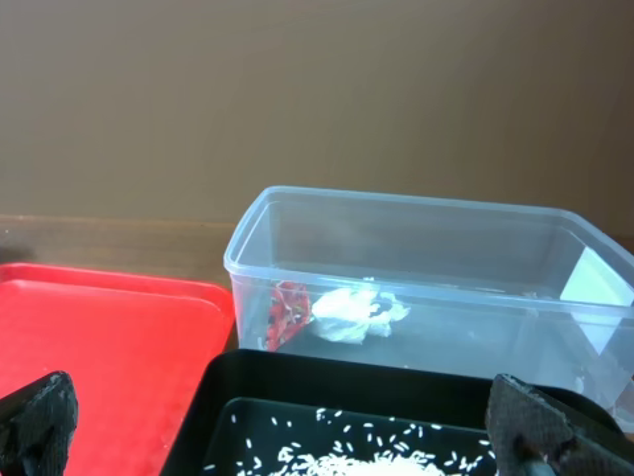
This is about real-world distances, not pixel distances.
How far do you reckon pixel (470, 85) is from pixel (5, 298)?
0.589 metres.
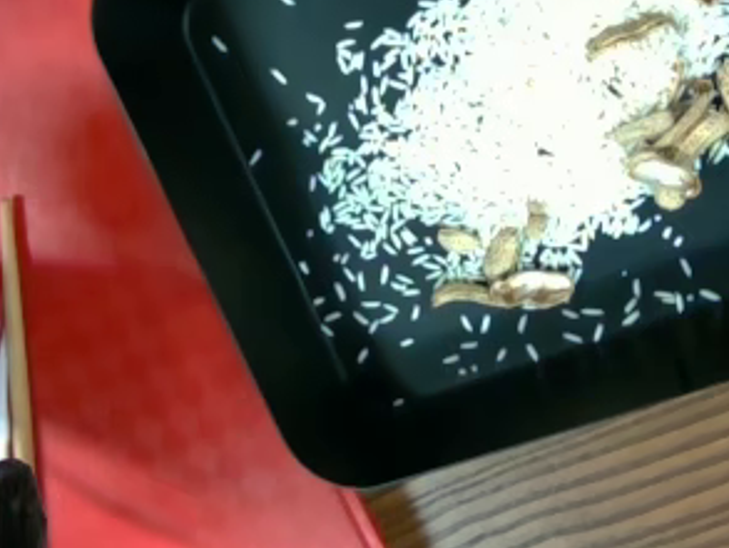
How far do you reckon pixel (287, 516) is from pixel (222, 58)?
0.178 metres.
